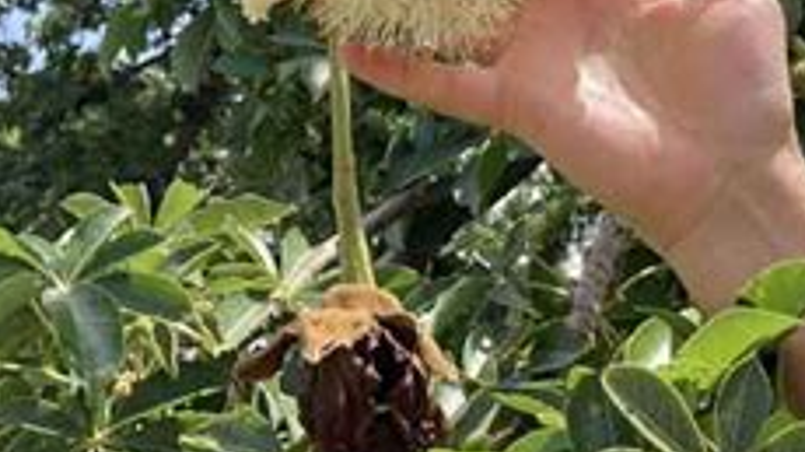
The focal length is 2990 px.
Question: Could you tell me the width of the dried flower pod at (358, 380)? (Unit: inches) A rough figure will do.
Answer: ~2 inches

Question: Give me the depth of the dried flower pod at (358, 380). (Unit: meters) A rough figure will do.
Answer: ~0.80 meters

